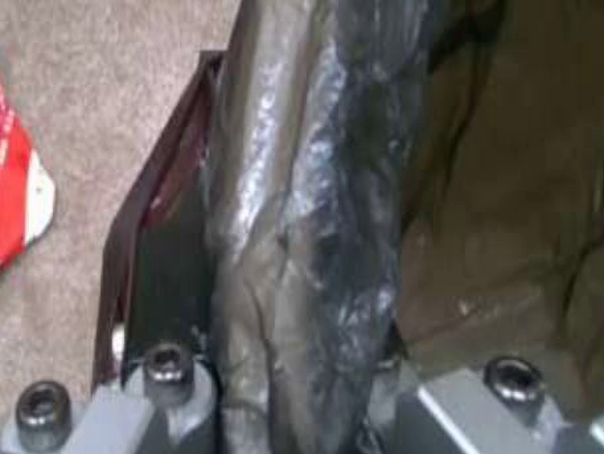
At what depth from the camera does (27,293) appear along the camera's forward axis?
0.476 meters

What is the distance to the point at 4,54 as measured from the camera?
0.583 metres

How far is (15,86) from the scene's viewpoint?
0.567 metres

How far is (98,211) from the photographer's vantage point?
20.72 inches

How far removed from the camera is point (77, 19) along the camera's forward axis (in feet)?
2.048

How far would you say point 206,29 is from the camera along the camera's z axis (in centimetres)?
67.3

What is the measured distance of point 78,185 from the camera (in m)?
0.533
